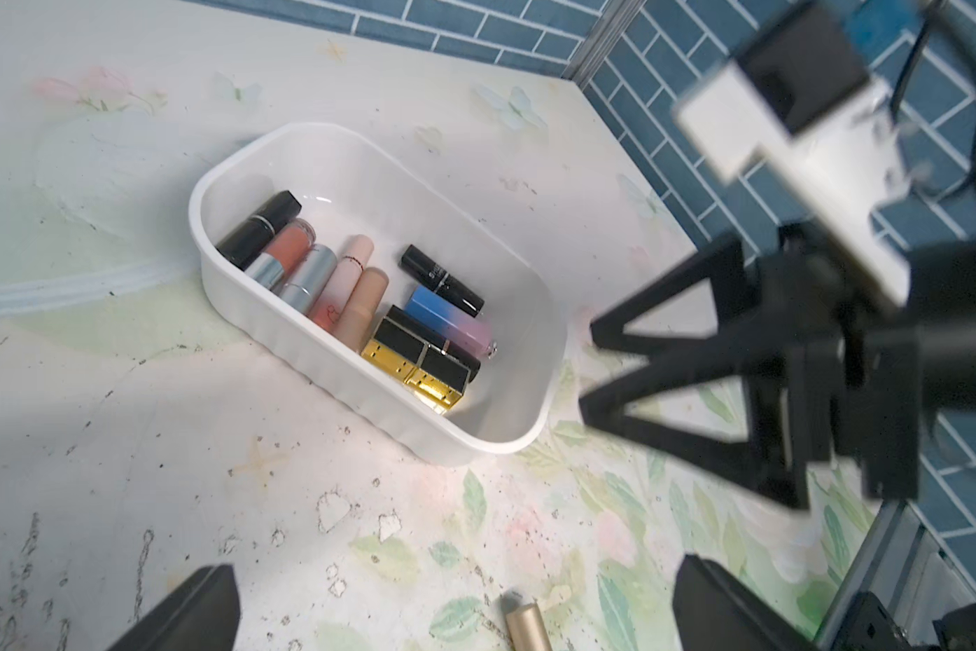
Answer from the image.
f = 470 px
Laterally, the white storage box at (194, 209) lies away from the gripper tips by 14.2 cm left.
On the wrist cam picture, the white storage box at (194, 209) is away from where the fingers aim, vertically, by 1.5 cm up.
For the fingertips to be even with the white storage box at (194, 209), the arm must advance 18.9 cm.
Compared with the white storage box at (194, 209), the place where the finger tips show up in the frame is lower.
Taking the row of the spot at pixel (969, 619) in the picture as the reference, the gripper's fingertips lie above it.
